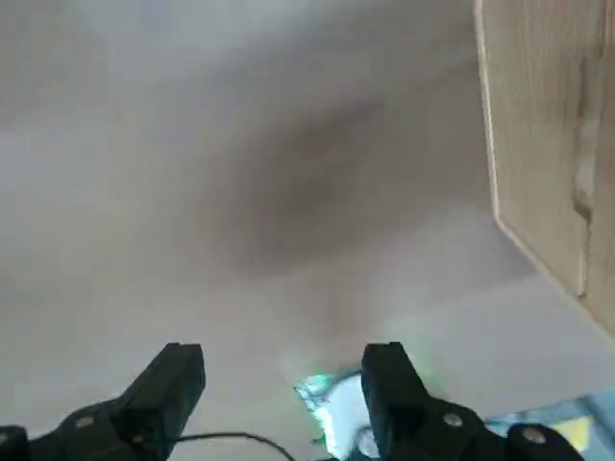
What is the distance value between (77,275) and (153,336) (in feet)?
0.462

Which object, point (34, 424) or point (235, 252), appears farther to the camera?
point (34, 424)

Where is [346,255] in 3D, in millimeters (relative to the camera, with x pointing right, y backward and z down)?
(48, -498, 29)

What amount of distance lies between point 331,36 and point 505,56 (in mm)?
158

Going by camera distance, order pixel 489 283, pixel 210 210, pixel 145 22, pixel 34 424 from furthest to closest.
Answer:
pixel 34 424 → pixel 489 283 → pixel 210 210 → pixel 145 22

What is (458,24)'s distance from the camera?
0.355 meters

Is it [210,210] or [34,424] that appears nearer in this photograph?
[210,210]

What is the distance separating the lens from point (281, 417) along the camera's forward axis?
27.25 inches

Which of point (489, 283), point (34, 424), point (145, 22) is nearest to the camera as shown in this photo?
point (145, 22)

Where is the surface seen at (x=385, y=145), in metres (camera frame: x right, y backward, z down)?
(0.085, -0.417, -0.100)

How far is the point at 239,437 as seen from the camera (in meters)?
0.720

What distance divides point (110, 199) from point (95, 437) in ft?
1.305

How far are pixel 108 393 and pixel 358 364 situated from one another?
1.382 feet

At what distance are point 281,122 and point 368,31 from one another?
122 millimetres

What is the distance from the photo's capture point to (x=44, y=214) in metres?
0.429

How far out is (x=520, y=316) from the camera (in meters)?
0.593

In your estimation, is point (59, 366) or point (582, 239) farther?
point (59, 366)

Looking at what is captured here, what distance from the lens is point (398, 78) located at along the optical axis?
37.8cm

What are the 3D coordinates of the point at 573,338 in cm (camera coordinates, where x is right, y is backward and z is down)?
(45.4, -63.6, 18.0)

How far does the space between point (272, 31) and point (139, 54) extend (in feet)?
0.416

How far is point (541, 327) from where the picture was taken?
61.3 centimetres

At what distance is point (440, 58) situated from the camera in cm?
37.0

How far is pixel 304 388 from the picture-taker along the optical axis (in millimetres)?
647
